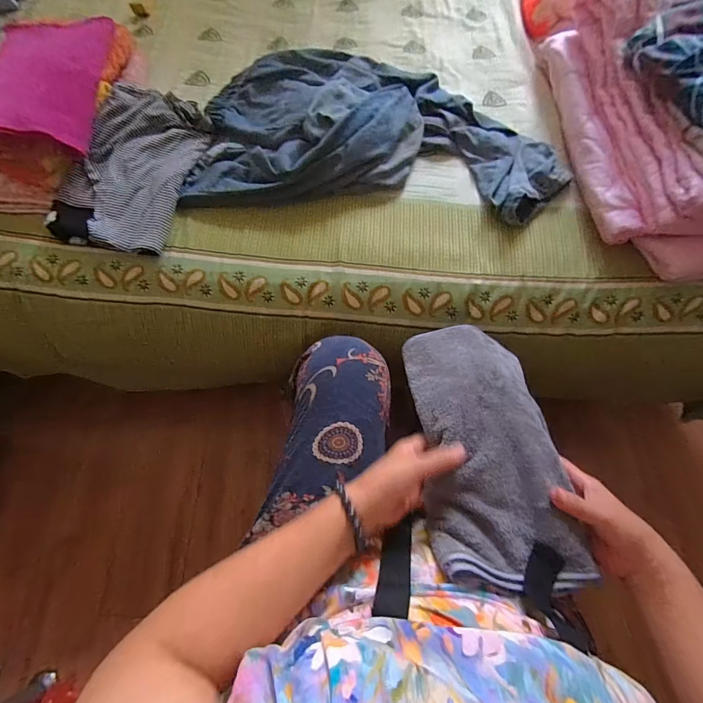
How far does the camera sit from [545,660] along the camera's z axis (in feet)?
0.820

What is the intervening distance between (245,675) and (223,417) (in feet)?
2.430

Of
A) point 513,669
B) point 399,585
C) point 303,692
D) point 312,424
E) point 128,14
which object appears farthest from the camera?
point 128,14

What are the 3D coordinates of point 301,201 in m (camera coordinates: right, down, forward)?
(-0.082, -0.249, 0.596)

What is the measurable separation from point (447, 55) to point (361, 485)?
87.2cm

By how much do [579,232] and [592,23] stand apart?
1.321ft

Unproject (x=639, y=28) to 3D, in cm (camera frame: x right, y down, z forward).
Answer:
(45.6, -51.0, 56.7)

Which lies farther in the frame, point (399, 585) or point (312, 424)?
point (312, 424)

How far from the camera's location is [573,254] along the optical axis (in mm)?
576

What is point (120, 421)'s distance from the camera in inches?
35.99

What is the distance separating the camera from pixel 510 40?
0.783 m

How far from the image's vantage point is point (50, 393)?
865 mm

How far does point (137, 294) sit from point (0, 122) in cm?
28.6

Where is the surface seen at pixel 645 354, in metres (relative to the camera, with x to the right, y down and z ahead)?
(0.726, 0.008, 0.888)

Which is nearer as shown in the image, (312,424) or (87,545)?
(312,424)

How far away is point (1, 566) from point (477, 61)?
151.1 centimetres

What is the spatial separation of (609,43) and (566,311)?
1.548ft

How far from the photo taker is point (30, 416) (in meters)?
0.845

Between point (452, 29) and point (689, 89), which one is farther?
point (452, 29)

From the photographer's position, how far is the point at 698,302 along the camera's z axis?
55.8cm

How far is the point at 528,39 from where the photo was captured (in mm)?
775

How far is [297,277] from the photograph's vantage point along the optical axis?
565 mm

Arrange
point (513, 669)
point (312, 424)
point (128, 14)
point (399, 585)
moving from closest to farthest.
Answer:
point (513, 669) < point (399, 585) < point (312, 424) < point (128, 14)
